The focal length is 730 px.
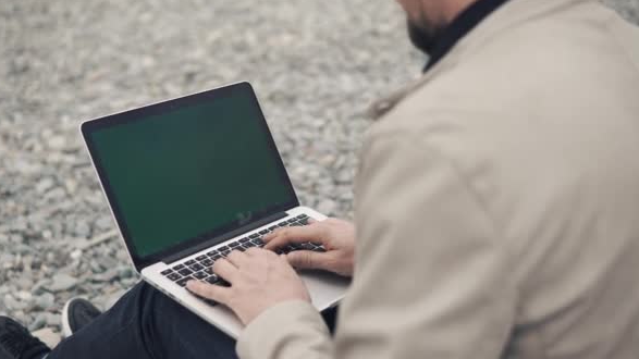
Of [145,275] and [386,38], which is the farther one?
[386,38]

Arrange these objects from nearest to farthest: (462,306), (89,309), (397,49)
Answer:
(462,306)
(89,309)
(397,49)

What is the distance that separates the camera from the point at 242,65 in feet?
17.7

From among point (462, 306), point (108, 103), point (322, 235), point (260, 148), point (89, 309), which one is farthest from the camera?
point (108, 103)

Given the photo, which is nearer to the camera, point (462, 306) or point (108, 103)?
point (462, 306)

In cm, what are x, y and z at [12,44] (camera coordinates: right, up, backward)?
(-250, 110, -591)

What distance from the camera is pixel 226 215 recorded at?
2.04 meters

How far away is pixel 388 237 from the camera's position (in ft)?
3.27

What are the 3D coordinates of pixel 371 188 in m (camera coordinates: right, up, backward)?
(0.07, -0.01, -1.03)

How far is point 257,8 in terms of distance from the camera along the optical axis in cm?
666

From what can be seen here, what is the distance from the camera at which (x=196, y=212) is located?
6.59 ft

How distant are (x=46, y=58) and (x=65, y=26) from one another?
791 millimetres

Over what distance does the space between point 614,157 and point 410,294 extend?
35 cm

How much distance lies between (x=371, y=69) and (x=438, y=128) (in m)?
4.42

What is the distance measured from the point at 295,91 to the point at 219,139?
295cm

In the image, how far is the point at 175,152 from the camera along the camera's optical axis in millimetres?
2039

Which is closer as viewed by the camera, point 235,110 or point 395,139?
point 395,139

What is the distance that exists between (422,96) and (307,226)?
788 mm

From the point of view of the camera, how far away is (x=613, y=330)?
1.06 meters

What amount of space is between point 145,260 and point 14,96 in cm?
353

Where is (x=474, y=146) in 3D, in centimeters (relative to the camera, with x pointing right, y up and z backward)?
(21, 4, -97)

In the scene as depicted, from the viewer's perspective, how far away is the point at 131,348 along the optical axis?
6.11ft

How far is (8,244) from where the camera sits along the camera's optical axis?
10.8ft
